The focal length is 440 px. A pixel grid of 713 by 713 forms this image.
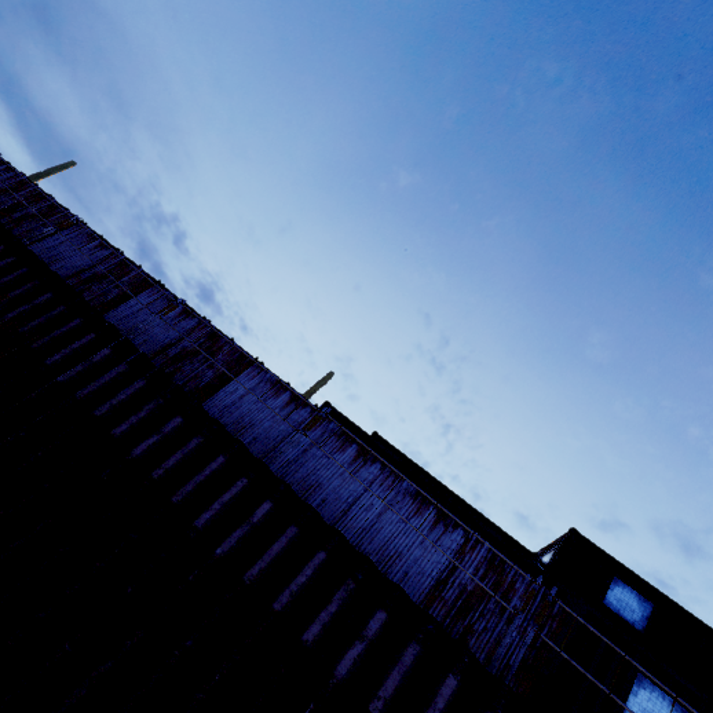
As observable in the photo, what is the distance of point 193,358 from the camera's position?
10.5 m

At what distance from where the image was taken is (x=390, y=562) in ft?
26.1

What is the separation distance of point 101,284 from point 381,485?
9.29m

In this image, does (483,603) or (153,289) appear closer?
(483,603)

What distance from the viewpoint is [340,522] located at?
834 cm

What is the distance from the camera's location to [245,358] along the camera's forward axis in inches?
417

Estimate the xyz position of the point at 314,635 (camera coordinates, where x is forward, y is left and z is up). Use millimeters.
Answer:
(5085, 499, -3287)

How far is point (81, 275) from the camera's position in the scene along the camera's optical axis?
39.2 ft

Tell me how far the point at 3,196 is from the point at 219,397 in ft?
36.7

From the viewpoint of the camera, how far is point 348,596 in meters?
5.39

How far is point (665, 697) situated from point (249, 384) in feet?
30.5

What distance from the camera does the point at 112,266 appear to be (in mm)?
12251

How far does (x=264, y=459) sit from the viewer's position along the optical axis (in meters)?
9.01

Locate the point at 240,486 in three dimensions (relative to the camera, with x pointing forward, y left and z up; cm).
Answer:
(612, 165, -185)

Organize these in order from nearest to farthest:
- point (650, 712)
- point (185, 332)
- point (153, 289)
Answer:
1. point (650, 712)
2. point (185, 332)
3. point (153, 289)

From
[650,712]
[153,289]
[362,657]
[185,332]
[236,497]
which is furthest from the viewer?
[153,289]

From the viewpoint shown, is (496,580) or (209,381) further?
(209,381)

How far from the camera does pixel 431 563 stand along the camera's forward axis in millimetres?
8026

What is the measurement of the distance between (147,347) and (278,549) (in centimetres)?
699

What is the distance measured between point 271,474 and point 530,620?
205 inches

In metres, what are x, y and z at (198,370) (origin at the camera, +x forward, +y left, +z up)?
(10.27, 3.75, -0.36)

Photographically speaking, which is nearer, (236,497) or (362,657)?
(362,657)

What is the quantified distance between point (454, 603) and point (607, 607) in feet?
16.0
